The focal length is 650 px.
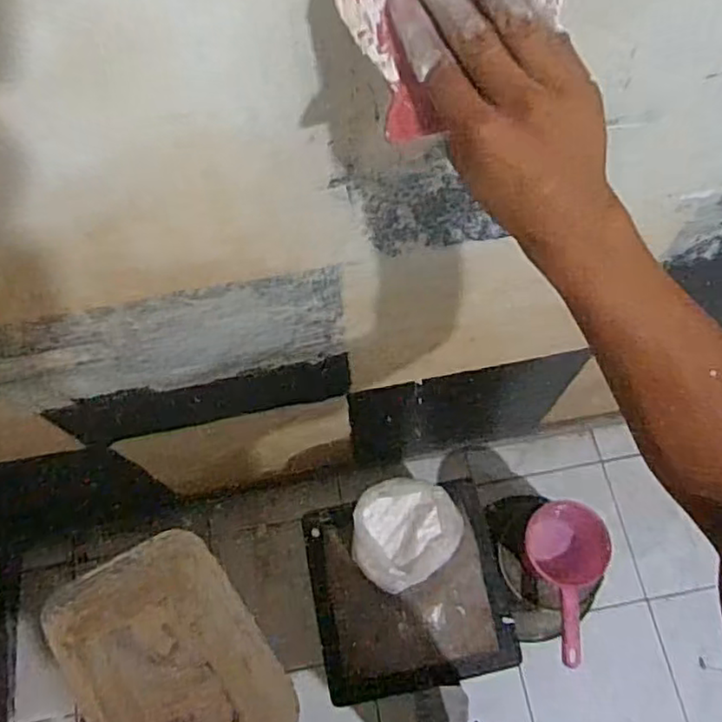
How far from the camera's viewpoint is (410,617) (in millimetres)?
962

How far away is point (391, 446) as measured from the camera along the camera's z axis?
1.436 m

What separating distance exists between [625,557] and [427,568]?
0.616 m

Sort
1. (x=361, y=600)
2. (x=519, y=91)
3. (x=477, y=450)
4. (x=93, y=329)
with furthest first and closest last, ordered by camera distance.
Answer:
(x=477, y=450)
(x=361, y=600)
(x=93, y=329)
(x=519, y=91)

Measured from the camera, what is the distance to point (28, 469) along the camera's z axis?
111.6 cm

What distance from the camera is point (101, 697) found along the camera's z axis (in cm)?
44.8

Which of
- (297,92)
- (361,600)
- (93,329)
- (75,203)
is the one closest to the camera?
(297,92)

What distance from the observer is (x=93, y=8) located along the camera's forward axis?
0.350 meters

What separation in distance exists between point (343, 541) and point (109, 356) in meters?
0.490

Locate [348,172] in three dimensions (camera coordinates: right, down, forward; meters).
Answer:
(-0.010, -0.148, 0.513)

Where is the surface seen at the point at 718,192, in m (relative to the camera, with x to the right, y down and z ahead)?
(0.359, -0.169, 0.652)

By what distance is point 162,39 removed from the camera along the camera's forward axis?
1.230 ft

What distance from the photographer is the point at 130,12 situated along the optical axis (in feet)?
1.169

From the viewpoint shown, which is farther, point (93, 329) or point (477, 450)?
point (477, 450)

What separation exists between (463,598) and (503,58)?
2.758 feet

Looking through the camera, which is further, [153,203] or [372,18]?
[153,203]

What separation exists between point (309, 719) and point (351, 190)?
106.5 centimetres

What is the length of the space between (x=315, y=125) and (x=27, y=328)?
365 mm

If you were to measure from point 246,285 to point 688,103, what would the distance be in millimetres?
411

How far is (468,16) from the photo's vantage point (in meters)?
0.328

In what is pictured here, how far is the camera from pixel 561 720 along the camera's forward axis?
1.260 meters

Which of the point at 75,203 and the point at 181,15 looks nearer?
the point at 181,15

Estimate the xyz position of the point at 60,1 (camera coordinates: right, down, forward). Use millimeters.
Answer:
(-156, -187, 343)
